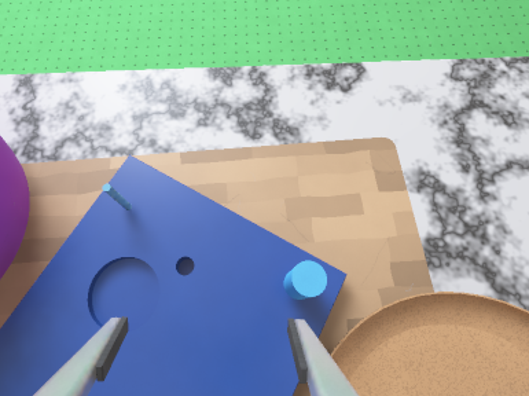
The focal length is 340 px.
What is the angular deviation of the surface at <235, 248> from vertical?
90 deg
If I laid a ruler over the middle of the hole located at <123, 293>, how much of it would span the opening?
4.5 cm
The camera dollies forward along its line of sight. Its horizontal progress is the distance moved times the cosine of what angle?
72 deg
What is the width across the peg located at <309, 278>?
1.8 cm
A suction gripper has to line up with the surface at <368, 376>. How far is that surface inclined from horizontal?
0 deg
